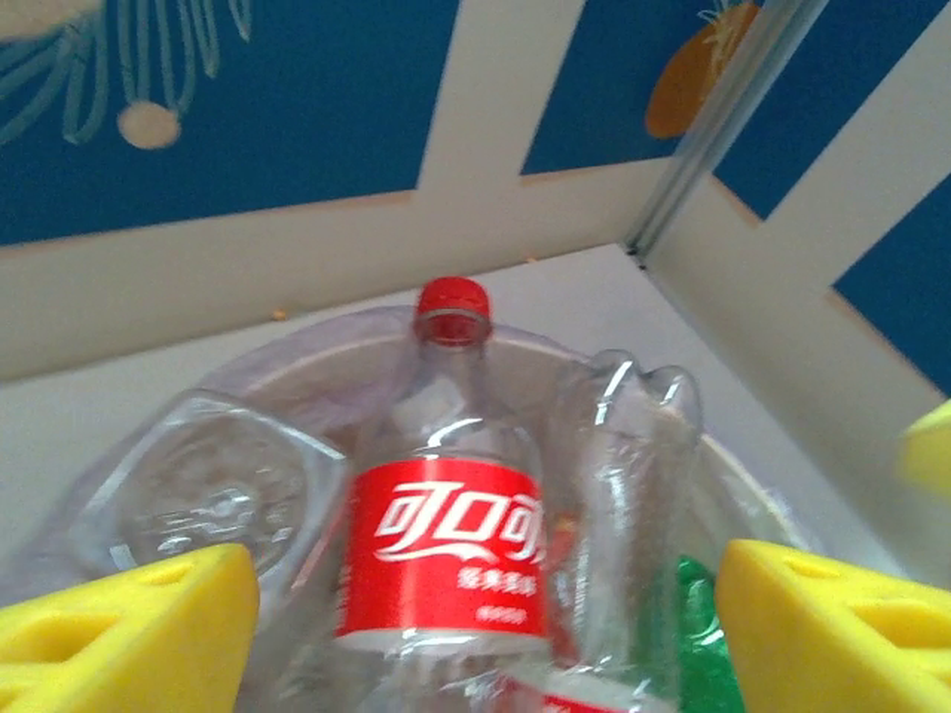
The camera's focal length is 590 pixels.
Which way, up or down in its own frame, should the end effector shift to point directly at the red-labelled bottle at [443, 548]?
Down
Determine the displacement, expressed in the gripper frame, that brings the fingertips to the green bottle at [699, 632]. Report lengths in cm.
Right by 7.9 centimetres, then down by 11.1 centimetres, then forward by 7.9 centimetres
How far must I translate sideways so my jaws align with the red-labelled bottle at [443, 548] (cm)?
Left by 1.1 centimetres
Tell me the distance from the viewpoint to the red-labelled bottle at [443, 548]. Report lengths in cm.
About 15.6 centimetres
